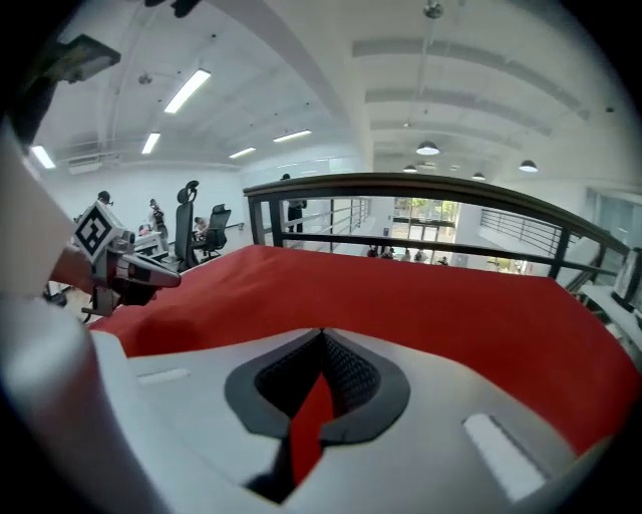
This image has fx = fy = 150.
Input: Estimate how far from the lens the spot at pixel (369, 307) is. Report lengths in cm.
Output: 24.7 cm.
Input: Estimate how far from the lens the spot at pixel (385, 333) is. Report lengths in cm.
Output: 19.3 cm.
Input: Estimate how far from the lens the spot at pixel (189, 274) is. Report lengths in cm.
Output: 36.4 cm.
